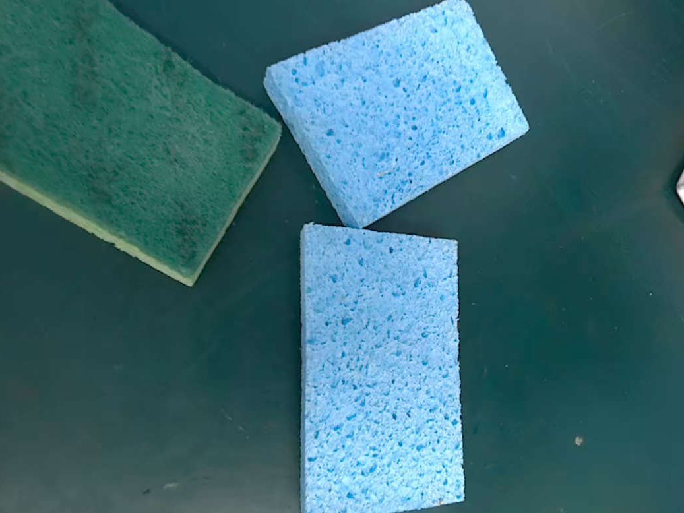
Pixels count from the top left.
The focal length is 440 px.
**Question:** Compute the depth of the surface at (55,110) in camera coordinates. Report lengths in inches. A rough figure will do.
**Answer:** 7 in

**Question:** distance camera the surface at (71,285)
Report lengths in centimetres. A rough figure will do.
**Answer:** 18 cm

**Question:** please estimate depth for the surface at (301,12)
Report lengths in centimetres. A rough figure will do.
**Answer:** 23 cm

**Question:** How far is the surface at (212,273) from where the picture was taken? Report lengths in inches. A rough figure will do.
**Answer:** 8 in

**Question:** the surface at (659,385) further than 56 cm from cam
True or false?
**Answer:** false

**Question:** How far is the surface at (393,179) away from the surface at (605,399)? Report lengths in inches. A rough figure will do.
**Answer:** 7 in

